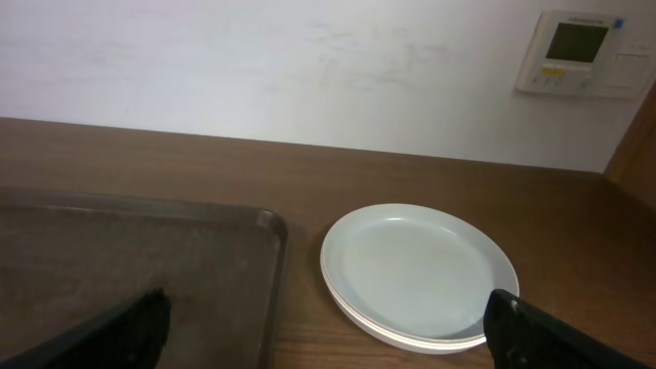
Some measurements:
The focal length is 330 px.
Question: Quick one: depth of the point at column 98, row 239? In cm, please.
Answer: 34.8cm

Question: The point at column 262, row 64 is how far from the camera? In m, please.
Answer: 0.555m

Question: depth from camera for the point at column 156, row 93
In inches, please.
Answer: 22.8in

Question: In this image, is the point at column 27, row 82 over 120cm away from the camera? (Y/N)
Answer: N

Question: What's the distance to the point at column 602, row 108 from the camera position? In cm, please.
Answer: 59.4cm

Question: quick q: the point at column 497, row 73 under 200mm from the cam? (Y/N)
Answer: N

